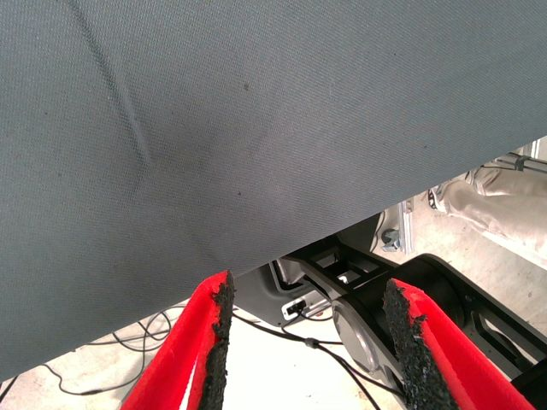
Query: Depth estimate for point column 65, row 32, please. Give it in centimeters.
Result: 10.6 centimeters, roughly.
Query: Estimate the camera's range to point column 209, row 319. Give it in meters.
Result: It's about 0.075 meters away.
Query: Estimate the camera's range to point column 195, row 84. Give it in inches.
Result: About 5.0 inches from the camera.
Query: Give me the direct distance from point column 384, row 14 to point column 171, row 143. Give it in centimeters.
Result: roughly 10.8 centimeters
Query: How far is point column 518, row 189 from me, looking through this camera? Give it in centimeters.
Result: Roughly 102.7 centimeters from the viewpoint.
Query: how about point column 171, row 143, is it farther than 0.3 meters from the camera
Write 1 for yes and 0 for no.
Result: 0
